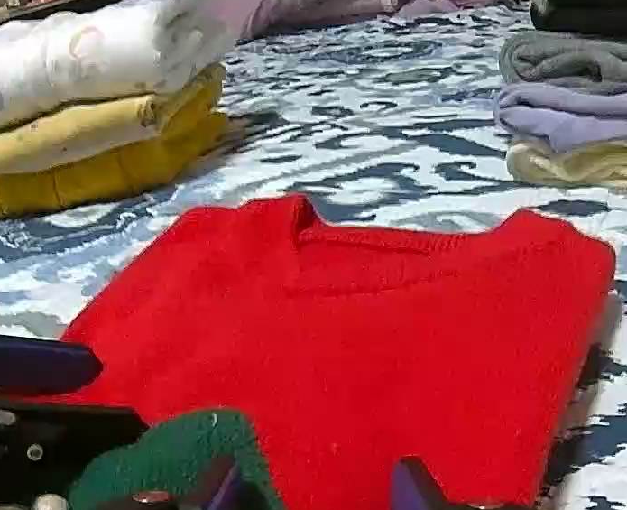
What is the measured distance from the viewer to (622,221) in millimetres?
309

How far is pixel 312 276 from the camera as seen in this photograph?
24.2cm

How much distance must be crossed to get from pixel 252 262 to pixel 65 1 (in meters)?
1.563

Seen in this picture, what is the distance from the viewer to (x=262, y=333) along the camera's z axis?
209mm

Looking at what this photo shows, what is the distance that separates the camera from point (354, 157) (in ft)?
1.479

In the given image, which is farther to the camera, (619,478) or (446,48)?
(446,48)

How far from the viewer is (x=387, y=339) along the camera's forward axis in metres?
0.191

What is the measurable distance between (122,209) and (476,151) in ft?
0.784

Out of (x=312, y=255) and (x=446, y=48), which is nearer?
(x=312, y=255)

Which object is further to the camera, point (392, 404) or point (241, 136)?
point (241, 136)

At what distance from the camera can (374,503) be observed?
14.1cm

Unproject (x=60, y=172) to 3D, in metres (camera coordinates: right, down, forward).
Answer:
(-0.190, -0.065, 0.482)

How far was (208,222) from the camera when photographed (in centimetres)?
31.5

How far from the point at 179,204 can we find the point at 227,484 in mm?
339

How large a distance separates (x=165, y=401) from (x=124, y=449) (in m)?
0.023

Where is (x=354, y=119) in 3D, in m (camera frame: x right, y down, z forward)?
(0.034, -0.115, 0.561)

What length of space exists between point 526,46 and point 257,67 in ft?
2.125

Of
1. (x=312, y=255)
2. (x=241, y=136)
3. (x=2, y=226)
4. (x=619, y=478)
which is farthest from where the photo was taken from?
(x=241, y=136)

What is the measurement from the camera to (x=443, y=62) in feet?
2.505

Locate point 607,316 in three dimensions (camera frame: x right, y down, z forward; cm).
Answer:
(11.3, 2.2, 24.0)

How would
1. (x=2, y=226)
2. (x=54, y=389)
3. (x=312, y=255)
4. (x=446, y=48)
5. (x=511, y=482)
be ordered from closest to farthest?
(x=511, y=482) < (x=54, y=389) < (x=312, y=255) < (x=2, y=226) < (x=446, y=48)

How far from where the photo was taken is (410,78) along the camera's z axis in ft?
2.306

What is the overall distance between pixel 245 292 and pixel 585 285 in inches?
4.60
